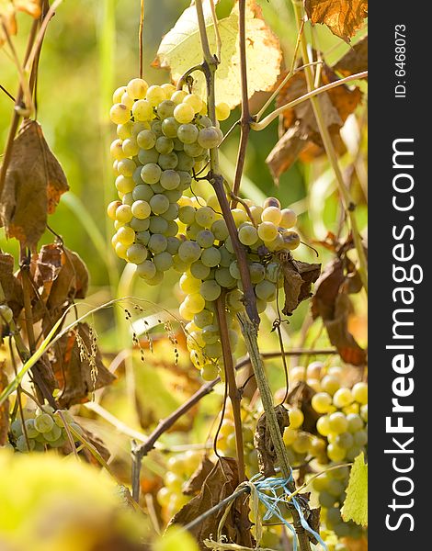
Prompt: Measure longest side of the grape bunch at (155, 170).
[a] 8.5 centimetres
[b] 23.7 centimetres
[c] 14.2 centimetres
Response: [c] 14.2 centimetres

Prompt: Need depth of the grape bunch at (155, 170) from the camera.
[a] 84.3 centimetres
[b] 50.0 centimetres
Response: [a] 84.3 centimetres

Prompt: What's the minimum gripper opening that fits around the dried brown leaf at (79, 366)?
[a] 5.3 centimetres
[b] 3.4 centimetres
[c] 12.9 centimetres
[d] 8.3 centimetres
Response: [a] 5.3 centimetres

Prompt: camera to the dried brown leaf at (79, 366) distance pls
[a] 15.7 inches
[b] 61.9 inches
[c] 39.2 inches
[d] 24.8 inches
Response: [c] 39.2 inches

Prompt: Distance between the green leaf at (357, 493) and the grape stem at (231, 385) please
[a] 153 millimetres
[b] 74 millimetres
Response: [a] 153 millimetres

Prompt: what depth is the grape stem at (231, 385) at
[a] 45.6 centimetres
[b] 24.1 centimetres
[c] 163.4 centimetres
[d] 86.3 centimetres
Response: [d] 86.3 centimetres

